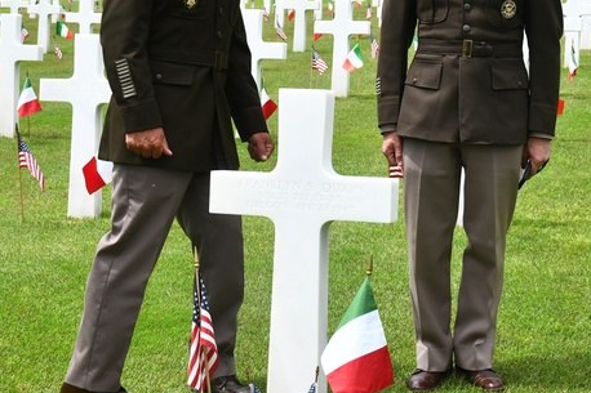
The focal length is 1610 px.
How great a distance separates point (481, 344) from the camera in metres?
5.73

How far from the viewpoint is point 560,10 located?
5593 millimetres

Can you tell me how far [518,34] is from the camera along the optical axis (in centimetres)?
570

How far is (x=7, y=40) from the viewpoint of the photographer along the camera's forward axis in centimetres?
1360

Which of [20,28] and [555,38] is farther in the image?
[20,28]

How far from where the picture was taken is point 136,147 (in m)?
5.26

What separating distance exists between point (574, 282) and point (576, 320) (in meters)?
0.78

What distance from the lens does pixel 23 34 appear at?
1835cm

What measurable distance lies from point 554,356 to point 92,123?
416cm

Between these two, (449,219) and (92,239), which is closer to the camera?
(449,219)

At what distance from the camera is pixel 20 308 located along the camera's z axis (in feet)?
23.8

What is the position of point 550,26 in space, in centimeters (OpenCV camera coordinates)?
(91, -61, 569)

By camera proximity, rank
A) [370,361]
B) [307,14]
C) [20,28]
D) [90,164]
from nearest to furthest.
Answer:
[370,361] < [90,164] < [20,28] < [307,14]

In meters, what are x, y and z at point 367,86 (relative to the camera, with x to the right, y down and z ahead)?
(0.78, -1.20, 17.51)

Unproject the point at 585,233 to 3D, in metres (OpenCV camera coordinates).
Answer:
(1.59, 0.21, 8.77)

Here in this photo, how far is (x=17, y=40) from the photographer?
13864 millimetres

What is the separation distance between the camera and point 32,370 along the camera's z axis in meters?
6.22

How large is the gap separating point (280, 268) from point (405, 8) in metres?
1.27

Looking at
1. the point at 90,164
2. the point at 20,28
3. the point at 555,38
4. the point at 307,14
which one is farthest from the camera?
the point at 307,14

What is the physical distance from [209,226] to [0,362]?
4.22 feet

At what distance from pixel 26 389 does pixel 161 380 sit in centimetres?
49

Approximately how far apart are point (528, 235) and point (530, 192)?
1529 mm

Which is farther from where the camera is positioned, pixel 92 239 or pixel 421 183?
pixel 92 239
